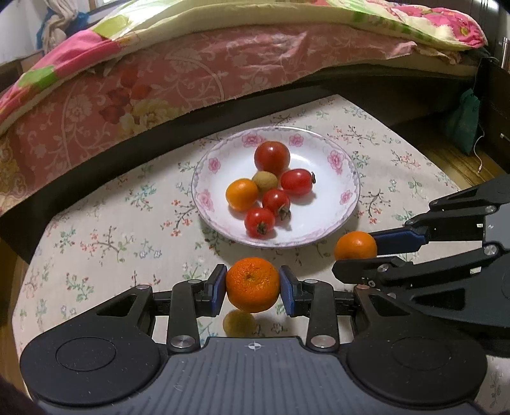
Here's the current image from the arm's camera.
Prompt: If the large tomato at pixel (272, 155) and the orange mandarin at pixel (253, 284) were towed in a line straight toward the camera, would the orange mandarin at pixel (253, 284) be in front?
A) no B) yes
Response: B) yes

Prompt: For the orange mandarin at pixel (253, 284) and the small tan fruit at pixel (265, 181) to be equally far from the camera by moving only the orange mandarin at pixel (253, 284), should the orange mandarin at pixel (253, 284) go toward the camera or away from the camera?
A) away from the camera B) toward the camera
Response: A) away from the camera

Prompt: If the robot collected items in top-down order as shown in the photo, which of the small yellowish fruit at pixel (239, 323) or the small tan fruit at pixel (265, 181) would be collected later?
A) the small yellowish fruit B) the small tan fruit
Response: A) the small yellowish fruit

